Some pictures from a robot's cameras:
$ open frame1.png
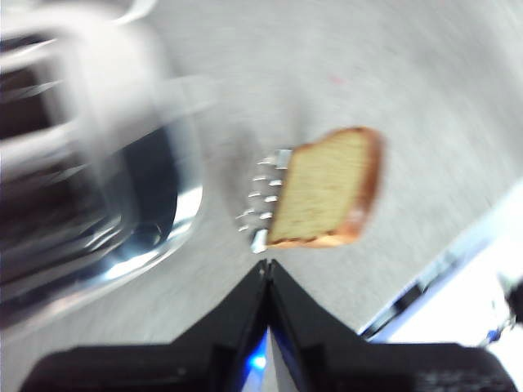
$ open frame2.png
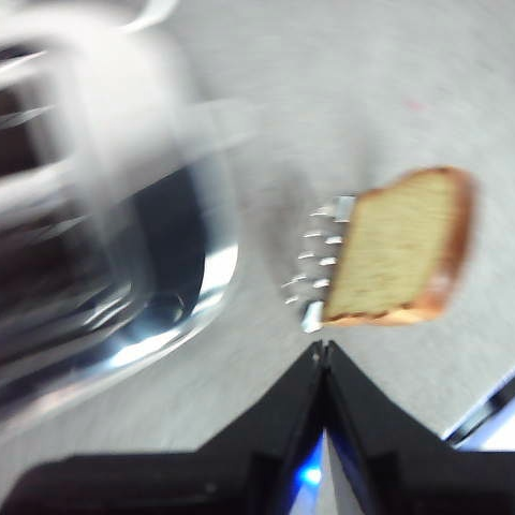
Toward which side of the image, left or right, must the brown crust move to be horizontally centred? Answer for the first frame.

left

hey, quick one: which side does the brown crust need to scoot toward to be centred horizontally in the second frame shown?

left

